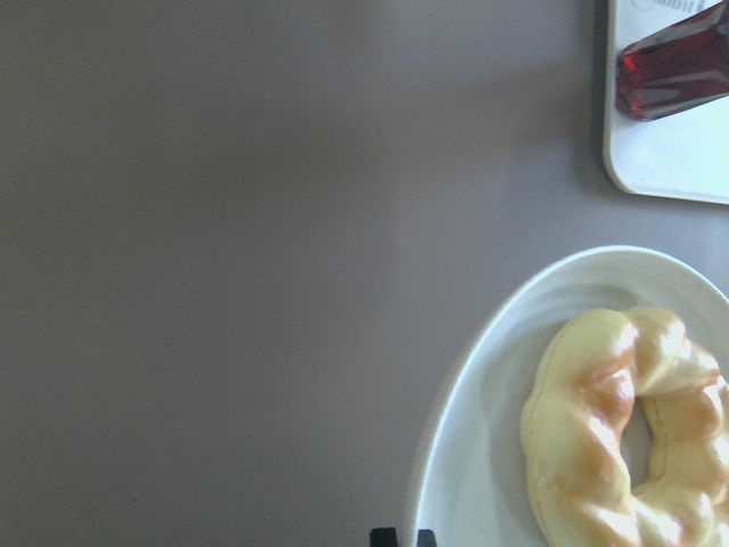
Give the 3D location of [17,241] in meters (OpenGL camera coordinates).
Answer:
(-0.171, 0.018, -0.260)

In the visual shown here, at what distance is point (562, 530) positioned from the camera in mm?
170

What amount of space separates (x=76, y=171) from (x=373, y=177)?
0.532 ft

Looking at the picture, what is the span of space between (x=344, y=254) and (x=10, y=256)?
0.172 meters

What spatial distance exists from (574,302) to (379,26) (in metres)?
0.220

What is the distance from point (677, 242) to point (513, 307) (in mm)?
305

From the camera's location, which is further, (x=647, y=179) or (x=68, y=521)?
(x=647, y=179)

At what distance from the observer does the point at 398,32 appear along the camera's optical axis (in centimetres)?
33.2

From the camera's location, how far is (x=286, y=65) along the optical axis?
30.7 cm

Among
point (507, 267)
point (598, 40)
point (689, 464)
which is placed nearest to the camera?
point (689, 464)

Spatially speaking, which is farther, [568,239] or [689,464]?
[568,239]

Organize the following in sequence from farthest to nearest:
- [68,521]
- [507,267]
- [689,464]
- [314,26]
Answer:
[507,267], [314,26], [68,521], [689,464]

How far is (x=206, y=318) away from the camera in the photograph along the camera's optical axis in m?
0.291

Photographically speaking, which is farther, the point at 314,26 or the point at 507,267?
the point at 507,267

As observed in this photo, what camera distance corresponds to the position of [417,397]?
1.103 feet

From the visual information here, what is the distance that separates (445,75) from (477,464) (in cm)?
25.6

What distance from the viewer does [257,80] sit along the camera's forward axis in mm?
302

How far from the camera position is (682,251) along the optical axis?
0.416 meters

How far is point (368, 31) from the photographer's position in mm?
325

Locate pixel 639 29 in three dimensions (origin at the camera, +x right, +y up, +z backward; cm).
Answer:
(20.7, 18.6, -39.7)

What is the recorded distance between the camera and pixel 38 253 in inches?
10.37

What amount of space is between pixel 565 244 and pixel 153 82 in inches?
11.18

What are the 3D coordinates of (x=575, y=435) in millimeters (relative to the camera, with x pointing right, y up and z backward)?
(68, -52, -171)
